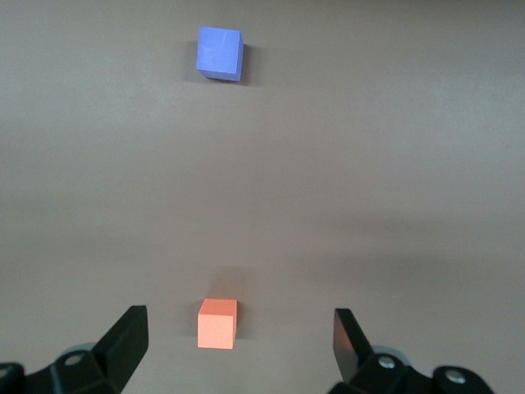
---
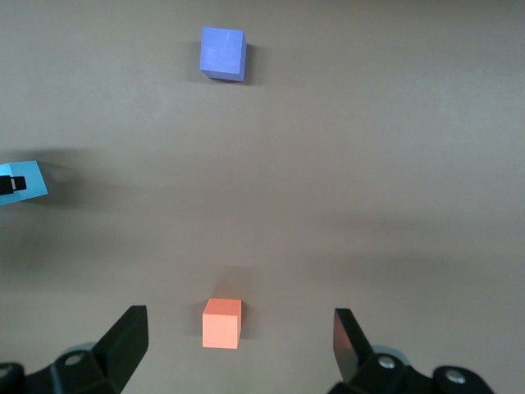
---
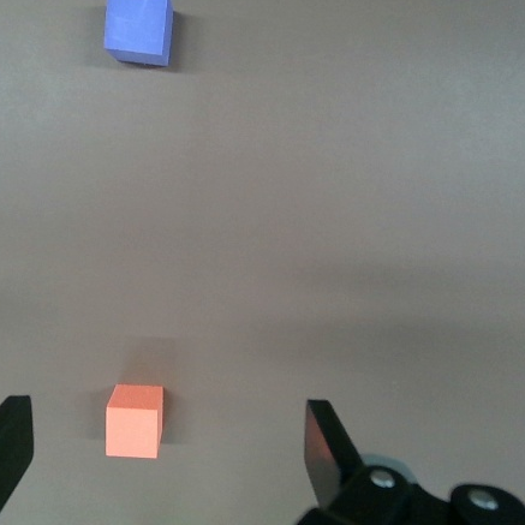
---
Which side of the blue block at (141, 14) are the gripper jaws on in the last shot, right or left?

Right

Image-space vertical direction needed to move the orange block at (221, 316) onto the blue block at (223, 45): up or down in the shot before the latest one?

Up

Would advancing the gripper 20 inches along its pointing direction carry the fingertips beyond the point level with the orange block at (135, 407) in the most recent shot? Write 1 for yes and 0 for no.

1

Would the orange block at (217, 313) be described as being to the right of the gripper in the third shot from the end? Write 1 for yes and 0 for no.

0

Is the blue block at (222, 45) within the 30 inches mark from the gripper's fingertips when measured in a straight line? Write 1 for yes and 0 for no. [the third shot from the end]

1

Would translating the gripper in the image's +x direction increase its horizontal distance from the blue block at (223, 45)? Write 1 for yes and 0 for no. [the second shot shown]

1

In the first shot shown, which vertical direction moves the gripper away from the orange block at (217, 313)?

Up

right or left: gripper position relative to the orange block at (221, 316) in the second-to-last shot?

Right

